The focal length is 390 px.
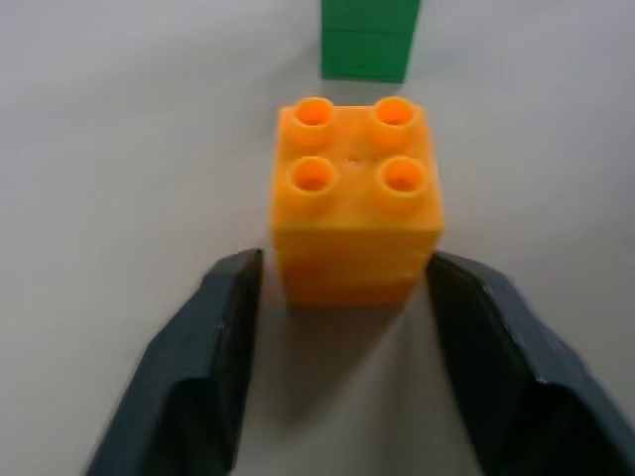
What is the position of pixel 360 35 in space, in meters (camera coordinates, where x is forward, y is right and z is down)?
(0.130, 0.014, -0.068)

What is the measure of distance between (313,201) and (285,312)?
3.6 cm

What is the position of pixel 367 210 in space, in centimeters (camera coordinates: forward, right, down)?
(7.5, 1.0, -0.5)

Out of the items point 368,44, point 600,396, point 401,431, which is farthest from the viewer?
point 368,44

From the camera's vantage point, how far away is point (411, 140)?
0.081m

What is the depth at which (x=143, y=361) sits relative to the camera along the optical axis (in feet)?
0.201

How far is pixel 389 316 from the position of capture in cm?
9.5

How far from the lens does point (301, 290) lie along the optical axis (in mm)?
94

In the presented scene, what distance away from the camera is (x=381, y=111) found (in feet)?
0.271

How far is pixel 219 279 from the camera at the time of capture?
3.14 inches

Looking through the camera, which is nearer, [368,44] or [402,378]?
[402,378]

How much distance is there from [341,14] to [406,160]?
0.078 metres

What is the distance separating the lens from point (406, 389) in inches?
3.43

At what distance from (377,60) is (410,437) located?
11.9 cm

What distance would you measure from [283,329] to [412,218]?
0.043 meters

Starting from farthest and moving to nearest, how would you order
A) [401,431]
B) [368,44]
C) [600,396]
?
1. [368,44]
2. [401,431]
3. [600,396]

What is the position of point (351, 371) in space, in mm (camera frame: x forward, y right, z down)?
(90, 8, 30)

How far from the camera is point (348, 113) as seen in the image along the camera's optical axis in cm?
8.6

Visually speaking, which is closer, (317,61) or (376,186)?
(376,186)

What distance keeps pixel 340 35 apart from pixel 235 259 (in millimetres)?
88

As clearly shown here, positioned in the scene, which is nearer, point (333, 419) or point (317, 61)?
point (333, 419)

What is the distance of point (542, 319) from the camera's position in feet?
0.294
